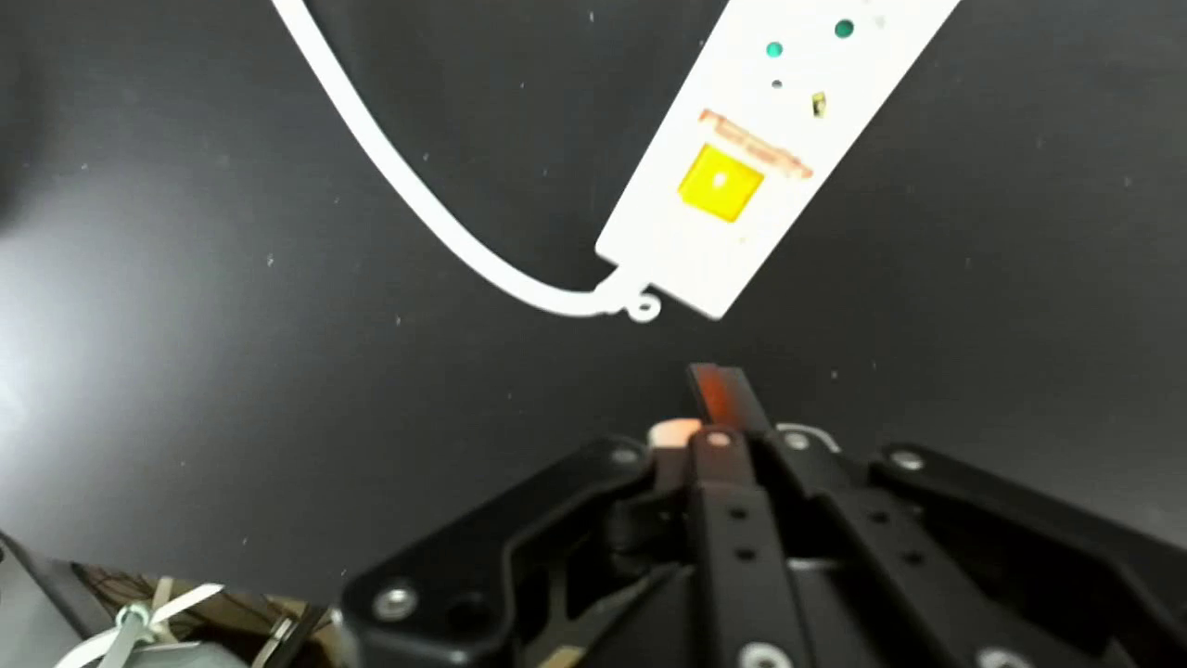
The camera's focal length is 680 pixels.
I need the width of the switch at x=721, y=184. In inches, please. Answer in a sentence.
The switch at x=721, y=184 has a width of 0.8 in.

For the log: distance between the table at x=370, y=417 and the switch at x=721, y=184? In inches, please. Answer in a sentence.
The distance separating the table at x=370, y=417 and the switch at x=721, y=184 is roughly 8.9 in.

